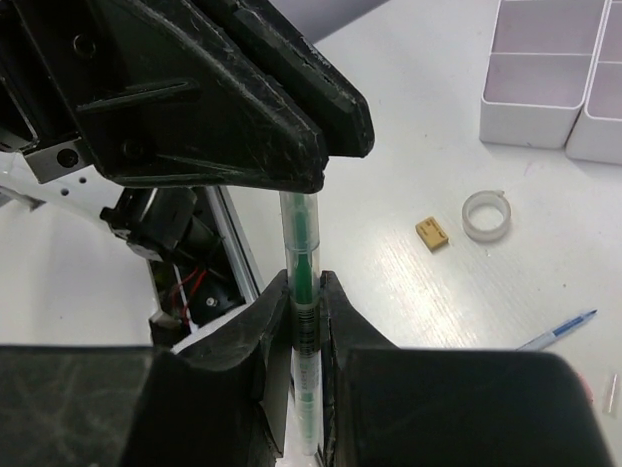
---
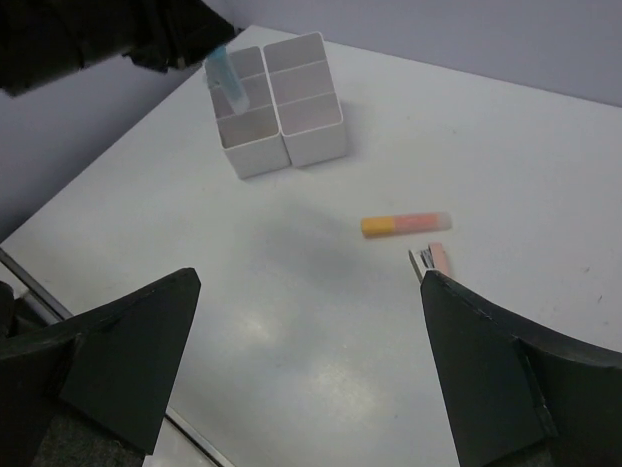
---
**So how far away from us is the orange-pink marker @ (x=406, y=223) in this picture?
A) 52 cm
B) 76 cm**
A)

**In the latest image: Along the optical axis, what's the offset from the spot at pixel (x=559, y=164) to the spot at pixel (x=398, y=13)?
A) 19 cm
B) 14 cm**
B)

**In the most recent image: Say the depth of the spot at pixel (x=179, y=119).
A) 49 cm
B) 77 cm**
B)

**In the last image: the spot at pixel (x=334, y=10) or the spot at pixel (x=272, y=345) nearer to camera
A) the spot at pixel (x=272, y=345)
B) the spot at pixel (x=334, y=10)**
A)

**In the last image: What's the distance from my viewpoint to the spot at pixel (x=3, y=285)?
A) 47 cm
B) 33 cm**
A)

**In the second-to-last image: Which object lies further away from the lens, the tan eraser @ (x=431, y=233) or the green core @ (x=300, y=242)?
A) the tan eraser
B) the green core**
A)

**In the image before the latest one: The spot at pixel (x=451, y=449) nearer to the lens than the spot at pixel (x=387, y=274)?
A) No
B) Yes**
B)

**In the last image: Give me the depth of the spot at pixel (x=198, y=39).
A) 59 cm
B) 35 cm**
B)

